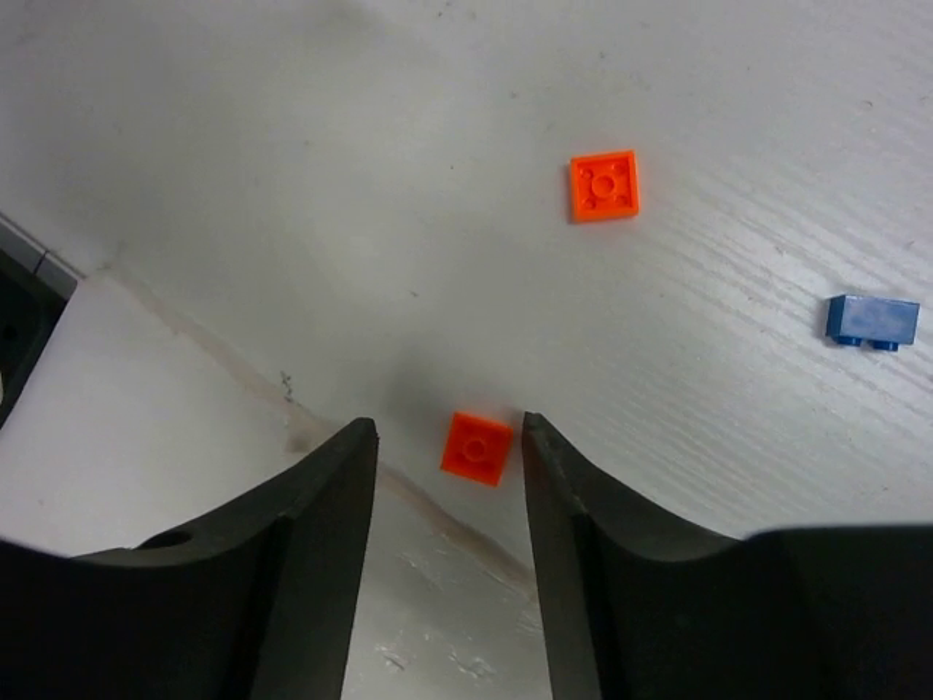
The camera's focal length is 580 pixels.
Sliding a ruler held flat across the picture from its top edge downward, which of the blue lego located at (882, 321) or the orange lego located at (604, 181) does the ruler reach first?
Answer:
the orange lego
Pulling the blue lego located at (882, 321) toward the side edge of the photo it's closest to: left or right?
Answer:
right
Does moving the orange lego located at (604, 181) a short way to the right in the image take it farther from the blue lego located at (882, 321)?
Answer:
no
